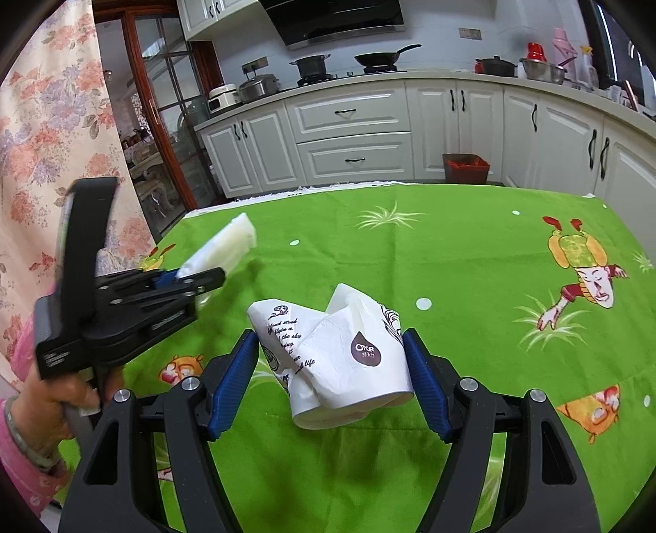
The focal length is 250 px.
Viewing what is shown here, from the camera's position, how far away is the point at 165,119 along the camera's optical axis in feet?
4.686

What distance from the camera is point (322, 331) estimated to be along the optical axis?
9.7 cm

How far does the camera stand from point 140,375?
0.597 feet

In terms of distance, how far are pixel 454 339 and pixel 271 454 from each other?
142 millimetres

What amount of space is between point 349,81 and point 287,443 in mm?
1546

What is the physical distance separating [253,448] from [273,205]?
326 mm

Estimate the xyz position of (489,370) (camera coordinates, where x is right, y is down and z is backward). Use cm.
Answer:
(10.4, 6.4, -13.1)

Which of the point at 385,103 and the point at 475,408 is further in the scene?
the point at 385,103

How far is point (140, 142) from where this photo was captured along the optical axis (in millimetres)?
1346

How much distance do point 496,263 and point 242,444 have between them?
24.8 cm

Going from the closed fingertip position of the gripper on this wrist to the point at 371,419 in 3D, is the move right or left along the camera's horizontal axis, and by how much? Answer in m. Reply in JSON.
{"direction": "right", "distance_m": 0.024}

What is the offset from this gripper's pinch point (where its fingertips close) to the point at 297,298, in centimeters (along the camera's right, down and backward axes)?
(-2.9, -1.3, -8.9)

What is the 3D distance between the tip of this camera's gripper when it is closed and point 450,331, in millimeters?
90

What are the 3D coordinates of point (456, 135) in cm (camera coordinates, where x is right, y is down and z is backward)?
(74.0, -78.8, -118.3)

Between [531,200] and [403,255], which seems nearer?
[403,255]

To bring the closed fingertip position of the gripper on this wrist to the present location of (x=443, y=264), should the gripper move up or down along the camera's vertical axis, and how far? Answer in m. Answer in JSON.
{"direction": "up", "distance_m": 0.042}

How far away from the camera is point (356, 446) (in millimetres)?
118

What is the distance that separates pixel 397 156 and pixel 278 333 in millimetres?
1546

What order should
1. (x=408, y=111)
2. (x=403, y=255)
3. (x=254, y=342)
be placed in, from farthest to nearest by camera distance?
(x=408, y=111) → (x=403, y=255) → (x=254, y=342)

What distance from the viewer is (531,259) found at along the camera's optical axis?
0.610 ft

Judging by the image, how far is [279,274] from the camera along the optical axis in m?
0.248

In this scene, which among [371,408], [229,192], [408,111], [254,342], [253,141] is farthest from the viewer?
[229,192]

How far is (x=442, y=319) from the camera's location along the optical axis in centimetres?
16.9

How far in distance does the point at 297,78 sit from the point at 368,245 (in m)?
2.042

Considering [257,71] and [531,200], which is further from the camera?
[257,71]

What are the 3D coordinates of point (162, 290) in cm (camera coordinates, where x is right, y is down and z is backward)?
(-11.8, 1.4, -15.0)

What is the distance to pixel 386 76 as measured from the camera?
41.48 inches
